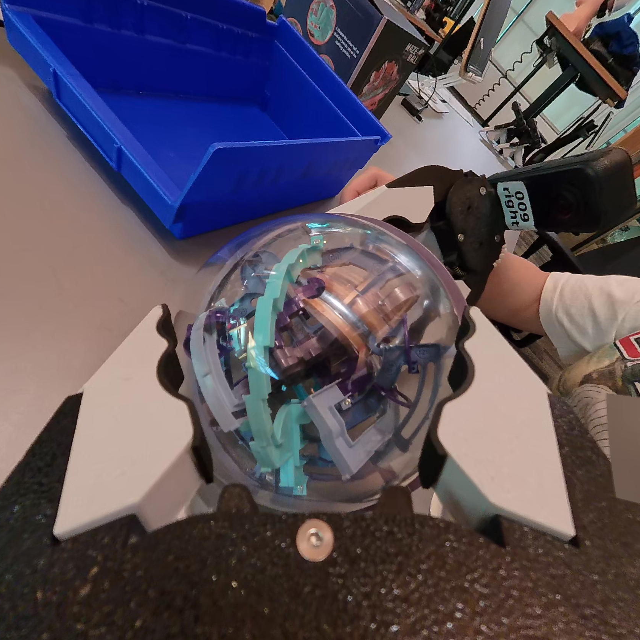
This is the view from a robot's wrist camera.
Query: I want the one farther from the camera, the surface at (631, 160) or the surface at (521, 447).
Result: The surface at (631, 160).
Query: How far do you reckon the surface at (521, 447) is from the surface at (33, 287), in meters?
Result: Approx. 0.263 meters.
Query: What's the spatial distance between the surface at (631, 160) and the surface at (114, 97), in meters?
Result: Approx. 0.427 meters.
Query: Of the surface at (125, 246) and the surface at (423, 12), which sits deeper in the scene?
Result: The surface at (423, 12).
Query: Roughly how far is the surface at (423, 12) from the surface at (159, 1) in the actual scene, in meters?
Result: Approx. 4.624 meters.
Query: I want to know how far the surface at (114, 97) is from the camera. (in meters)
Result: Approx. 0.316 meters.
